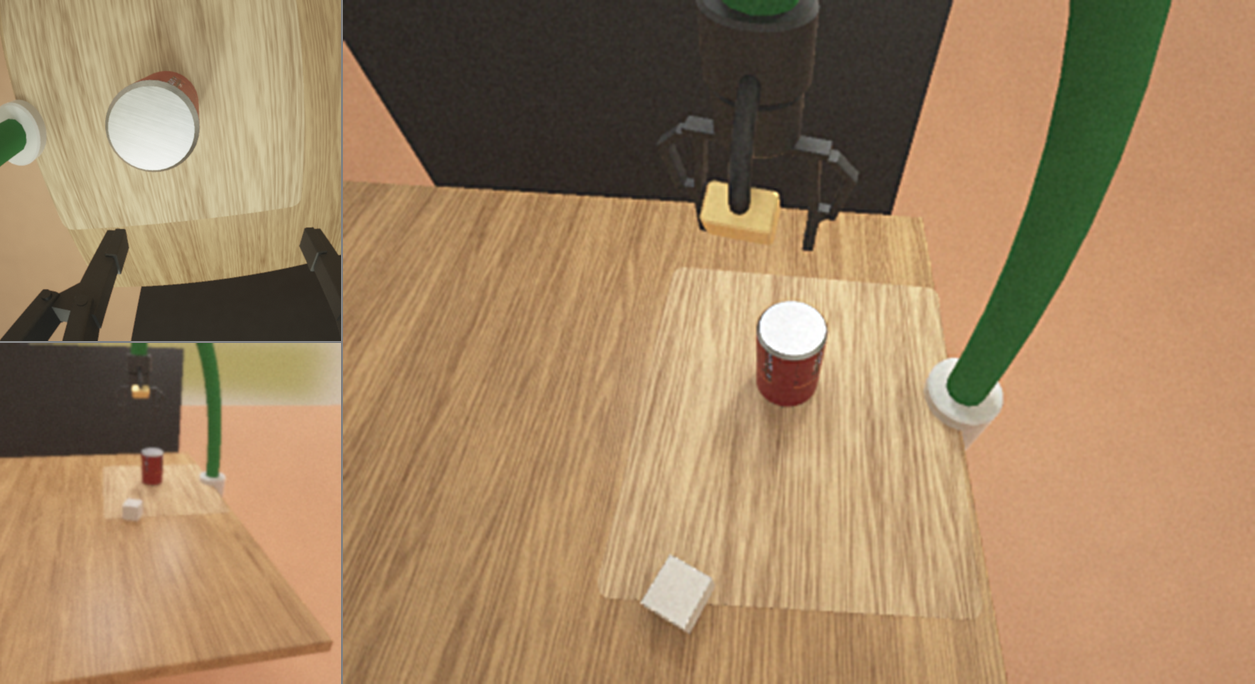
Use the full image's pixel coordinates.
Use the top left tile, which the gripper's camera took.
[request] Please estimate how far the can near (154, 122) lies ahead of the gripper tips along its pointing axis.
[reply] 9.0 cm
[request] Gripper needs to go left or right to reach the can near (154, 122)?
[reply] left
